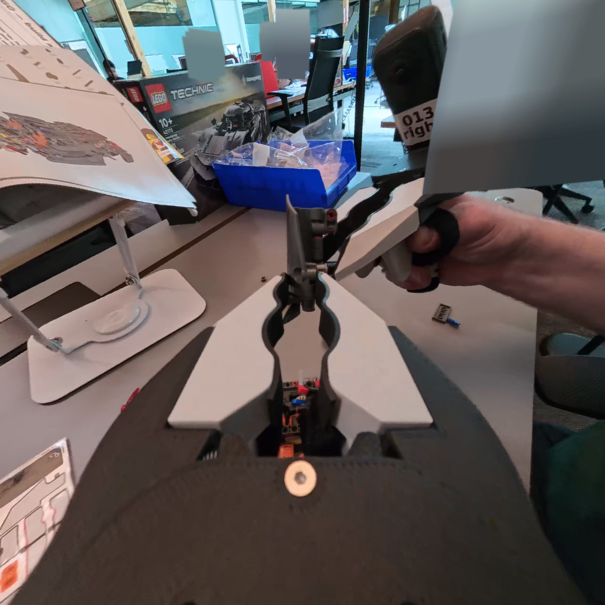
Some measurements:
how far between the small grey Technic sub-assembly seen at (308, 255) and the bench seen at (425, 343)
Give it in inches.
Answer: About 9.1 inches, straight-line.
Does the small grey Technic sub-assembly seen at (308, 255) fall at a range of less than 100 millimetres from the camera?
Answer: No
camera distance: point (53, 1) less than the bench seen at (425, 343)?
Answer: No
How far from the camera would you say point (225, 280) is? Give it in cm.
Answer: Roughly 43.7 centimetres from the viewpoint.
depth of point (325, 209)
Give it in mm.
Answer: Maybe 142 millimetres.
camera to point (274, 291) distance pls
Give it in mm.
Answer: The camera is 116 millimetres from point (274, 291).
